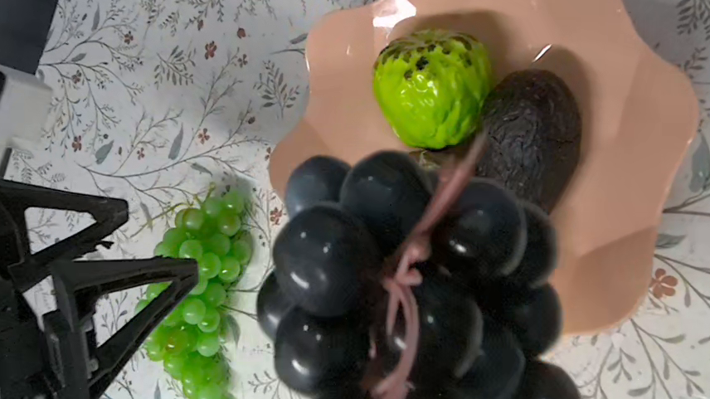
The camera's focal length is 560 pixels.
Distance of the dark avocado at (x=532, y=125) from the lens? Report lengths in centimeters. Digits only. 30.7
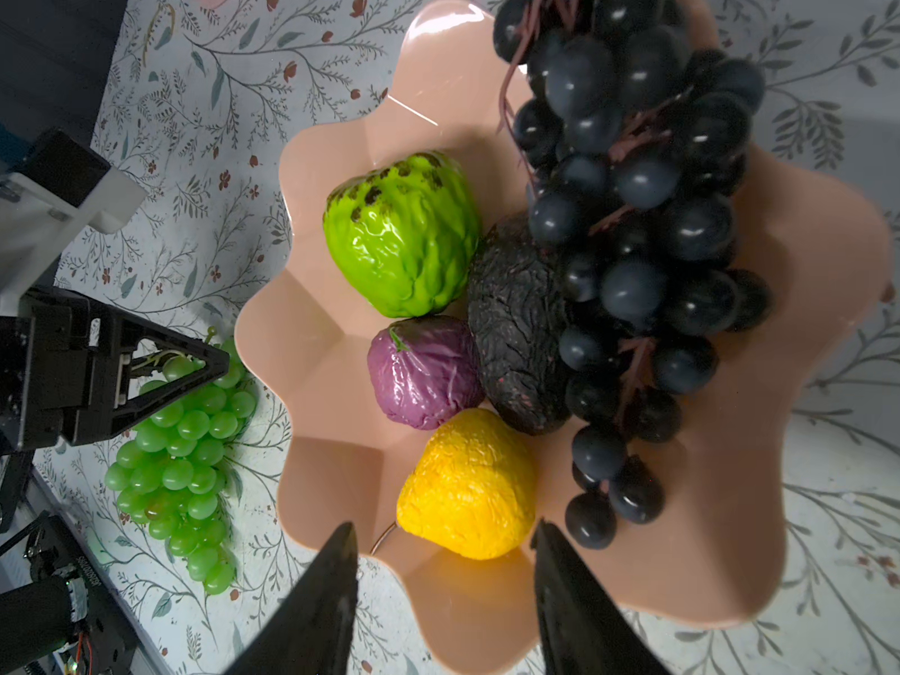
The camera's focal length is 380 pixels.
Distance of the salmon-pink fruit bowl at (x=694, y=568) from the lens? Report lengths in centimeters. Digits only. 11.6
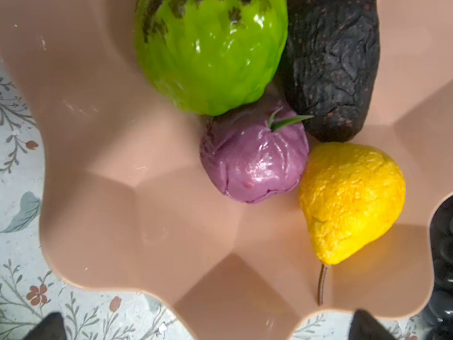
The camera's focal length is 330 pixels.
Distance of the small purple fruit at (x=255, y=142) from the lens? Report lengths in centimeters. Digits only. 15.8
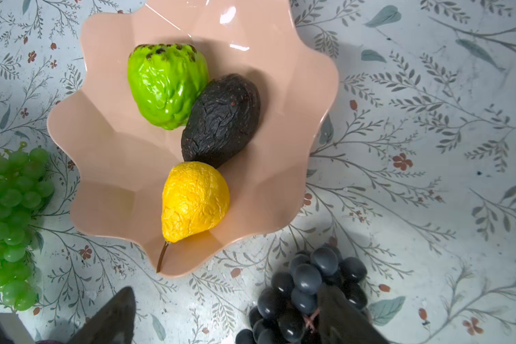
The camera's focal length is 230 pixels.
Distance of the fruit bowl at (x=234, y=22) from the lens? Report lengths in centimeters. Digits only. 22.1
